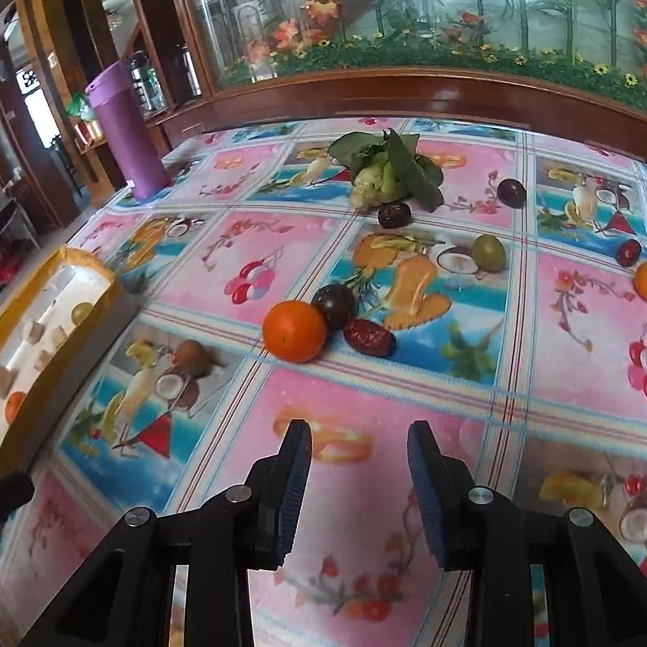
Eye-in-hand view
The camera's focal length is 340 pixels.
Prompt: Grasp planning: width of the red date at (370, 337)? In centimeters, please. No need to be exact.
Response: The red date at (370, 337): about 2 centimeters.

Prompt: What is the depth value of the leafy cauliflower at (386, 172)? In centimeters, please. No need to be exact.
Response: Depth: 26 centimeters.

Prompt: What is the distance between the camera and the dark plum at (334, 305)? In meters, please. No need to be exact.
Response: Close to 0.20 meters.

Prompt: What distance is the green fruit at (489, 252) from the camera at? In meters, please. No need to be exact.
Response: I'd estimate 0.22 meters.

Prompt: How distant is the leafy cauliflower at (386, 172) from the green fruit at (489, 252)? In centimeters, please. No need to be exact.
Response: Best guess: 11 centimeters.

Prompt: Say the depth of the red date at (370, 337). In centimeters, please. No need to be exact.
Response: It's roughly 19 centimeters from the lens.

